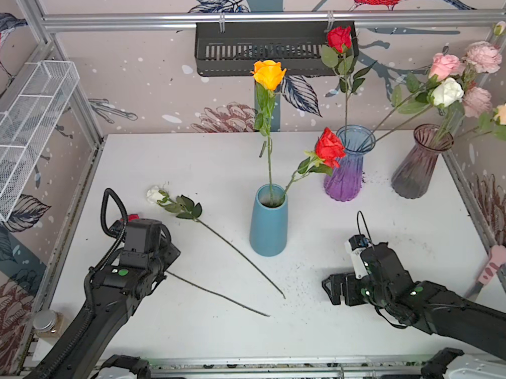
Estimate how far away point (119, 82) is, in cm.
113.6
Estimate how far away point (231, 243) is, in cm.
98.4
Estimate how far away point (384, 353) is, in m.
0.802
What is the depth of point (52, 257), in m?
1.014
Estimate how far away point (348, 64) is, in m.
0.888
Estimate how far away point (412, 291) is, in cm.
65.5
